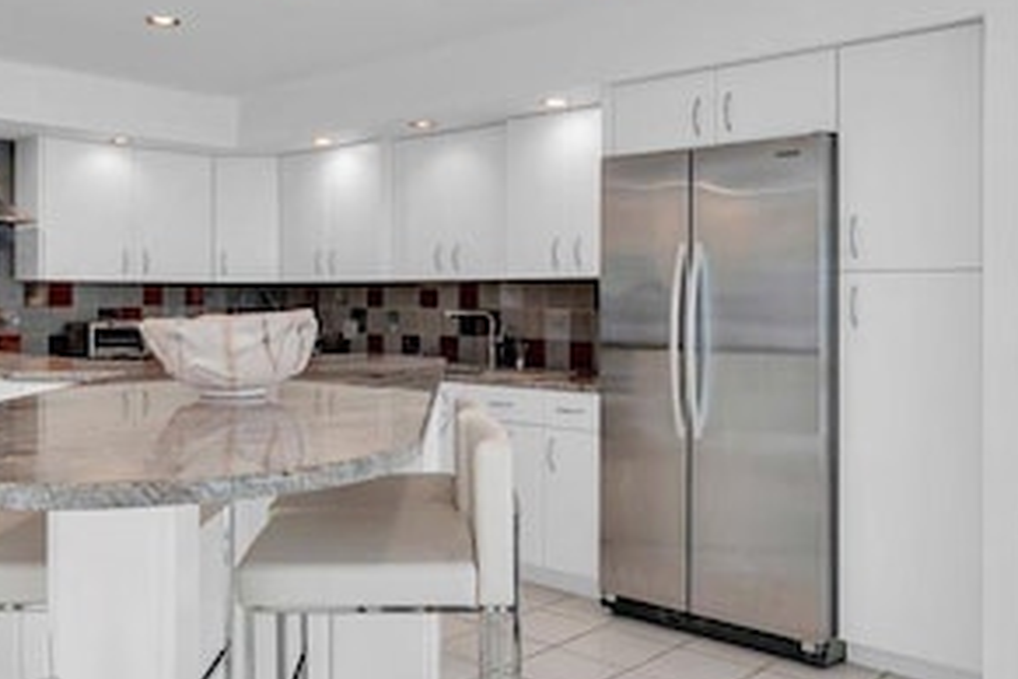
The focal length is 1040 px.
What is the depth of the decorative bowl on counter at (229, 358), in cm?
203.3
